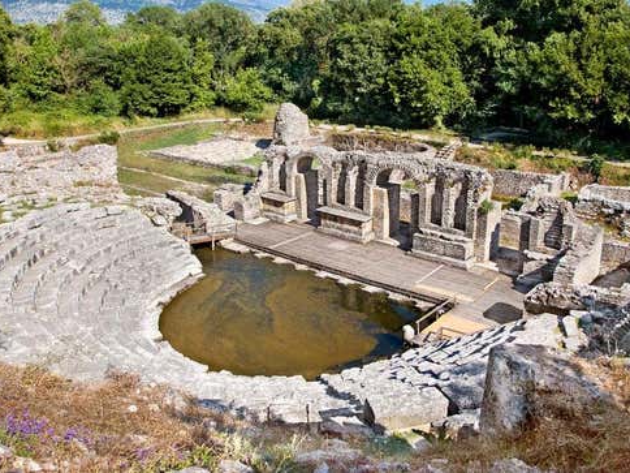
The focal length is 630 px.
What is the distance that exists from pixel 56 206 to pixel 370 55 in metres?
27.7

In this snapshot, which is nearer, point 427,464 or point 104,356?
point 427,464

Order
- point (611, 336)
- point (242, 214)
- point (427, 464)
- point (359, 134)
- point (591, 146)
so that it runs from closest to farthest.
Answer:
point (427, 464) → point (611, 336) → point (242, 214) → point (591, 146) → point (359, 134)

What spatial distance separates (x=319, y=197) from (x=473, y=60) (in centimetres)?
2237

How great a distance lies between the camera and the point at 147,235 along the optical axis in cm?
2205

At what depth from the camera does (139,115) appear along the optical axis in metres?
47.2

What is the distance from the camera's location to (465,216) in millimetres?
21280

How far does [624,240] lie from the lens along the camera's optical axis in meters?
19.6

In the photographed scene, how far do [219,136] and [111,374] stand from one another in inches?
1364

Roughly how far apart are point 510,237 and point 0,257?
1586 centimetres

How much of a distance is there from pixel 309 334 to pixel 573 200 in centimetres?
1407

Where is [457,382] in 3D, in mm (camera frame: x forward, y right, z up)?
(11382, 2598, -2656)

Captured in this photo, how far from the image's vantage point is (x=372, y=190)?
2266cm

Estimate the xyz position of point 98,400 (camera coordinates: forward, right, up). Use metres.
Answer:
(9.06, -3.09, -2.34)

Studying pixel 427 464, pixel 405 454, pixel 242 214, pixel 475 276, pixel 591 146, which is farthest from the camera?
pixel 591 146

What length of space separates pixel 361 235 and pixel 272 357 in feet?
26.9

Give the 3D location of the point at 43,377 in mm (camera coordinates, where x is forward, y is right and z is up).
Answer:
(9808, -4186, -2169)

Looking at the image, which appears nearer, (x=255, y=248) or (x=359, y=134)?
(x=255, y=248)

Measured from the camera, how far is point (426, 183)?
21330 mm

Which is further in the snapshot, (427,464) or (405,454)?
(405,454)

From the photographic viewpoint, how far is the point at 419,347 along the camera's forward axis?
612 inches

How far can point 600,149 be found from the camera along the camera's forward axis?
33.3 metres

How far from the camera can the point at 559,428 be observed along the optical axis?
6.68 meters
